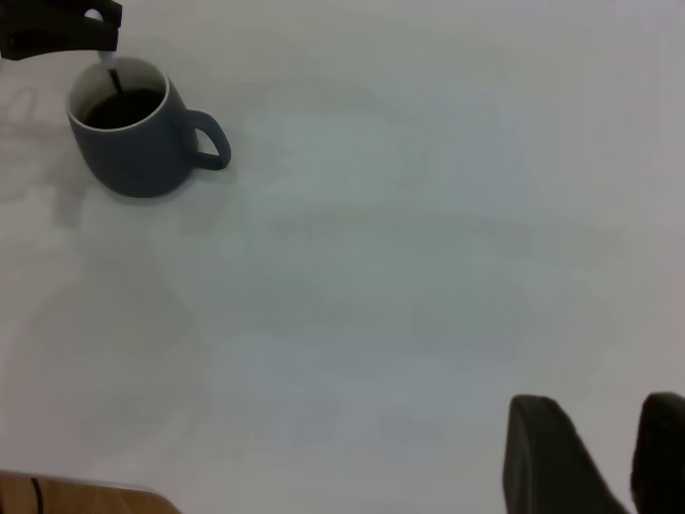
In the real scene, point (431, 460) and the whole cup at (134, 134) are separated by 33.4 cm, point to point.
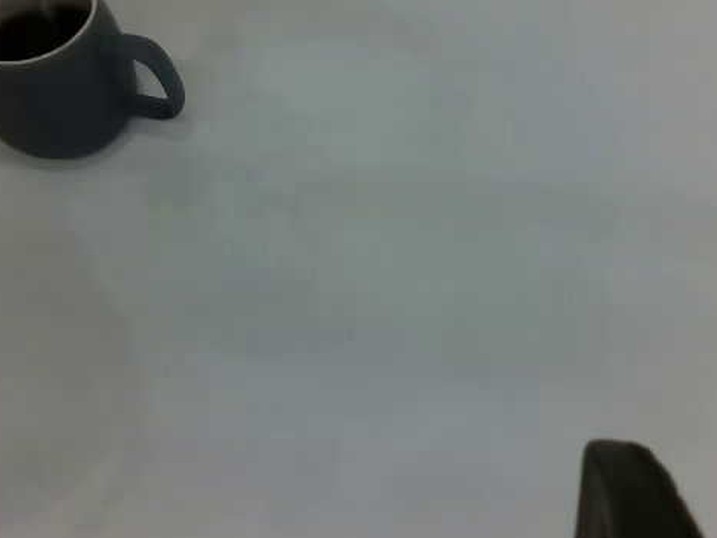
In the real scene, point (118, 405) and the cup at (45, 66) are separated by 18.9 cm, point to point.
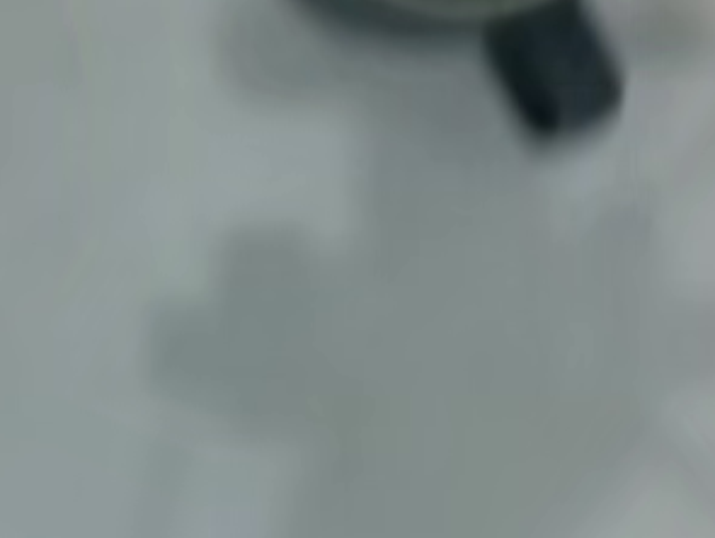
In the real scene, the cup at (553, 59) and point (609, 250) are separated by 9.3 cm, point to point.
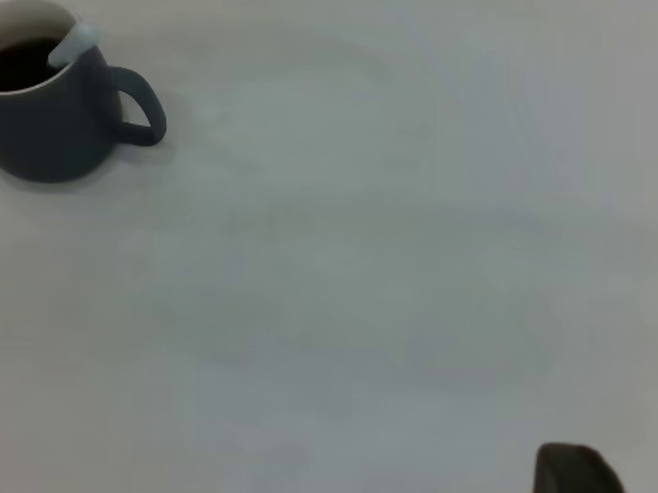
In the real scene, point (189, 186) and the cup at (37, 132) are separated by 10.4 cm, point to point.
